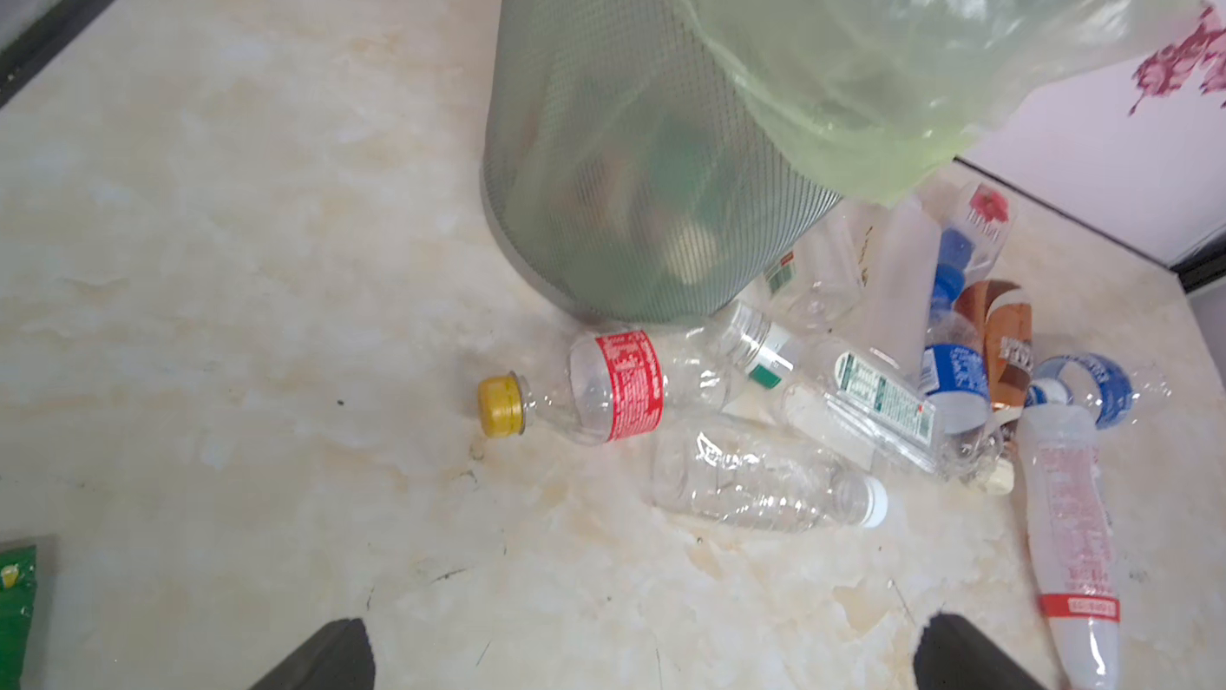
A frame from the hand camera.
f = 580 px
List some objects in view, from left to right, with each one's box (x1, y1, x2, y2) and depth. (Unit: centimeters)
- clear plastic bottle: [478, 327, 735, 444], 31.6 cm
- clear plastic bottle: [652, 413, 888, 532], 38.7 cm
- clear plastic bottle: [709, 301, 941, 473], 37.6 cm
- clear plastic bottle: [764, 211, 862, 332], 41.7 cm
- clear plastic bottle: [920, 264, 992, 443], 43.3 cm
- clear plastic bottle: [1032, 352, 1171, 430], 48.6 cm

